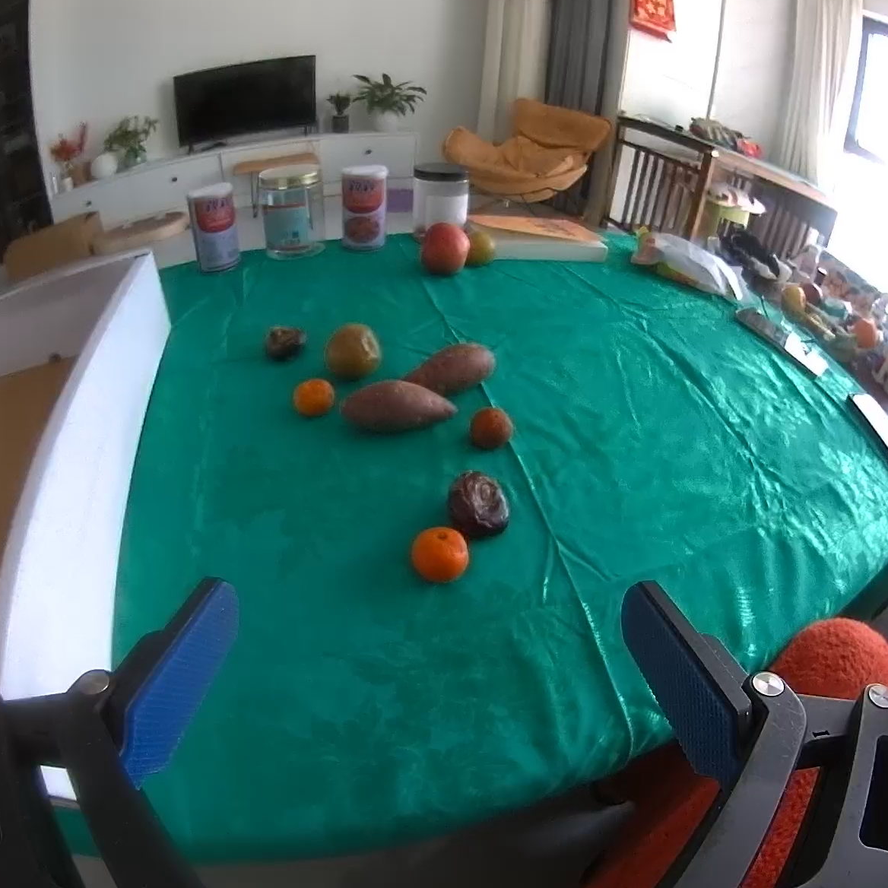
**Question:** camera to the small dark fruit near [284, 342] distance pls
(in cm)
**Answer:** About 41 centimetres from the camera.

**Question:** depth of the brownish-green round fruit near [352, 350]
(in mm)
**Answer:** I'd estimate 381 millimetres.

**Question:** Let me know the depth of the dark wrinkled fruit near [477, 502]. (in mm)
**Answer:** I'd estimate 288 millimetres.

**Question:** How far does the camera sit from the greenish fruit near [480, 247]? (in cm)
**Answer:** Estimated at 58 centimetres.

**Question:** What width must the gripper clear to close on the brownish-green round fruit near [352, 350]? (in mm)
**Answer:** roughly 49 millimetres

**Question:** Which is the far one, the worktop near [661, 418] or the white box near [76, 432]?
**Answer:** It would be the worktop.

